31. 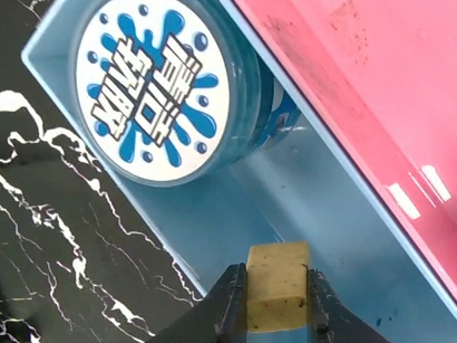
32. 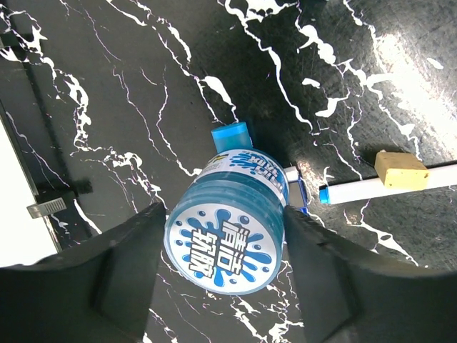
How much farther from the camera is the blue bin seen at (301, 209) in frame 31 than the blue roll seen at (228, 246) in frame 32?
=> 0.071 m.
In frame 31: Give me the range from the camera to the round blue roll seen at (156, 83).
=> ~0.136 m.
